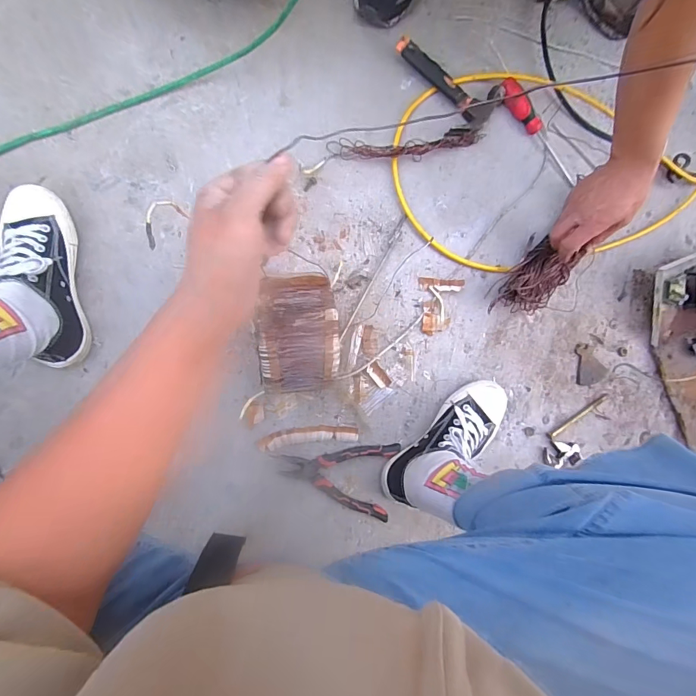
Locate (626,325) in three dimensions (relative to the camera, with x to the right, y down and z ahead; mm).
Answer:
(520, -43, 743)

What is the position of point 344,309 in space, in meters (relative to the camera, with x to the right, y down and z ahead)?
(-0.006, -0.064, 0.655)

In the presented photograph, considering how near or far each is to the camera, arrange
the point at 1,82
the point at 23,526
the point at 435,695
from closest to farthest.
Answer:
the point at 435,695 < the point at 23,526 < the point at 1,82

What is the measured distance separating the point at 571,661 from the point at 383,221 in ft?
1.94

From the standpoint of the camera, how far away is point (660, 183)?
748 millimetres

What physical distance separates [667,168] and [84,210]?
3.282ft

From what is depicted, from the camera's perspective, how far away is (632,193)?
21.89 inches

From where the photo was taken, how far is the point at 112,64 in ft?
1.95

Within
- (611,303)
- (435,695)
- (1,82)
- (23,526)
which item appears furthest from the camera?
(611,303)

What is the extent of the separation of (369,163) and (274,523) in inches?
23.72

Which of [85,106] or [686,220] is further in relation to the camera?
[686,220]

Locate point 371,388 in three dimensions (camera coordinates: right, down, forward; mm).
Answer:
(38, 66, 652)

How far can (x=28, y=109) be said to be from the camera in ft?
1.89

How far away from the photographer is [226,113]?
631 millimetres

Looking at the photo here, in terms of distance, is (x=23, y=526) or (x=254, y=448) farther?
(x=254, y=448)

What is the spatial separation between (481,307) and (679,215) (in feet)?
1.48

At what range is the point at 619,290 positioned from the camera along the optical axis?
2.451 ft

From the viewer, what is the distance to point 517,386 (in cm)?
70.4

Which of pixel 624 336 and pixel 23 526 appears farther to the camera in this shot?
pixel 624 336

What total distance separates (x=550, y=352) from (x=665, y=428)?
276 mm

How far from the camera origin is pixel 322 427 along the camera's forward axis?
25.23 inches

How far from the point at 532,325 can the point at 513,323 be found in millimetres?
37

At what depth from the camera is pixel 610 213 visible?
1.891 feet
